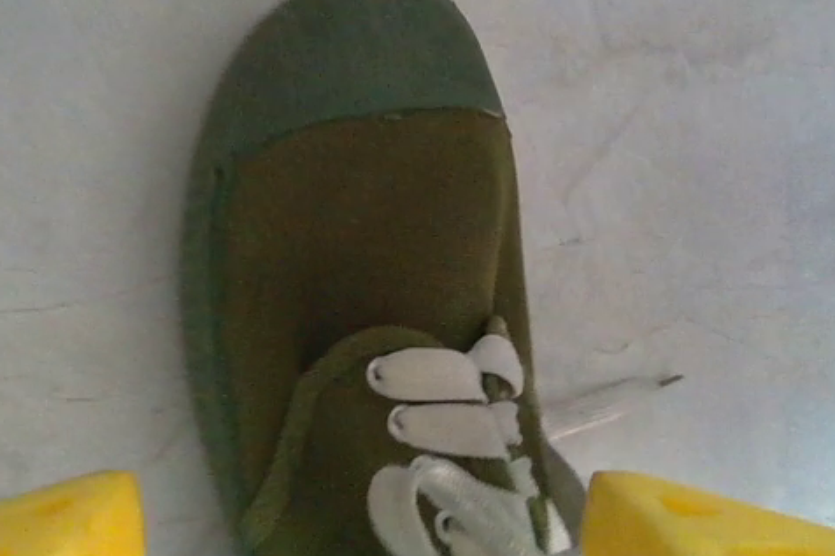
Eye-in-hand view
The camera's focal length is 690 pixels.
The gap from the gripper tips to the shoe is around 4.2 cm.
